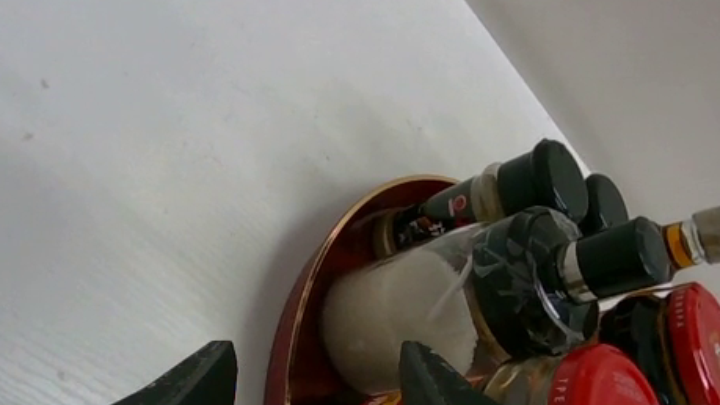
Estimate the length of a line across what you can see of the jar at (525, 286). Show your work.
Real span ≈ 14.6 cm
Edge pixels: (324, 345), (664, 246)
Span in pixels = √((664 − 324)² + (345 − 246)²) = 354 px
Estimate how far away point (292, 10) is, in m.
0.343
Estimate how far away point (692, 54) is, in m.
0.503
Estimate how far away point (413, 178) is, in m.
0.337
